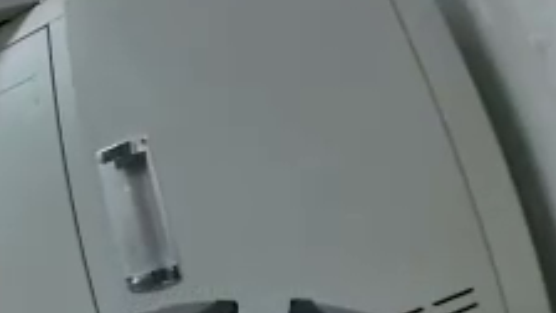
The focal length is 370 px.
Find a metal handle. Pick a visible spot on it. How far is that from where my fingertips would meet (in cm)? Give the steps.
Where the fingertips would meet: at (245, 292), depth ≈ 10.7 cm
Metal handle: at (137, 212), depth ≈ 25.4 cm
Ahead = object depth - fingertip depth = 25.4 - 10.7 = 14.7 cm
Right of the fingertips ≈ -8.7 cm
Down from the fingertips ≈ 1.6 cm
Distance = √(ahead² + right² + down²) = √(14.7² + (-8.7)² + 1.6²) = 17.2 cm
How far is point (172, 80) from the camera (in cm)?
28.1
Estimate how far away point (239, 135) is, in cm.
26.2
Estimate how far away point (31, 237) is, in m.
0.29
